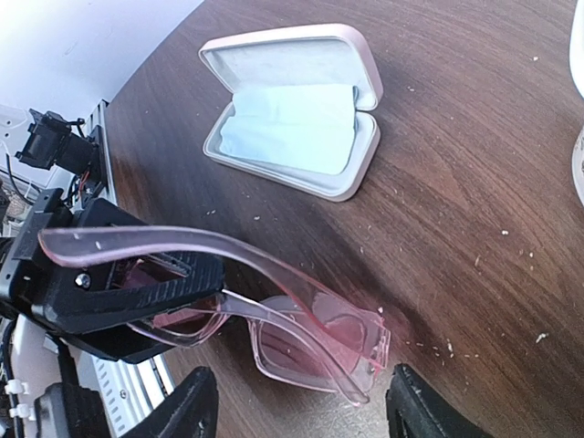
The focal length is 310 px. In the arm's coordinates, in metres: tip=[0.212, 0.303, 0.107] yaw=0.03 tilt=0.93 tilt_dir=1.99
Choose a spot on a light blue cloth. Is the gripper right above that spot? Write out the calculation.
Light blue cloth: at (298, 127)
Spot straight below the gripper: (371, 364)
Error right in the image: about -0.038 m
Error up in the image: about 0.178 m
Image right, in the arm's axes = (cos(yaw), sin(yaw)) = (cos(0.03), sin(0.03)) = (1.000, 0.030)
Image up, in the arm's axes = (-sin(yaw), cos(yaw)) = (-0.030, 1.000)
Move = error right * image right + error up * image up = -0.038 * (1.000, 0.030) + 0.178 * (-0.030, 1.000) = (-0.043, 0.177) m
New position = tip + move = (0.212, 0.303) + (-0.043, 0.177) = (0.169, 0.480) m
Distance to move = sqrt((-0.043)^2 + 0.177^2) = 0.182 m
Lined up (within 0.02 m)? 0.182 >= 0.02, so no
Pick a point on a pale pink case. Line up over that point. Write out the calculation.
Pale pink case: at (278, 57)
Spot straight below the gripper: (371, 364)
Error right in the image: about -0.030 m
Error up in the image: about 0.212 m
Image right, in the arm's axes = (cos(yaw), sin(yaw)) = (cos(0.03), sin(0.03)) = (1.000, 0.030)
Image up, in the arm's axes = (-sin(yaw), cos(yaw)) = (-0.030, 1.000)
Move = error right * image right + error up * image up = -0.030 * (1.000, 0.030) + 0.212 * (-0.030, 1.000) = (-0.036, 0.211) m
New position = tip + move = (0.212, 0.303) + (-0.036, 0.211) = (0.176, 0.514) m
Distance to move = sqrt((-0.036)^2 + 0.211^2) = 0.214 m
Lined up before the move (within 0.02 m)? 0.214 >= 0.02, so no
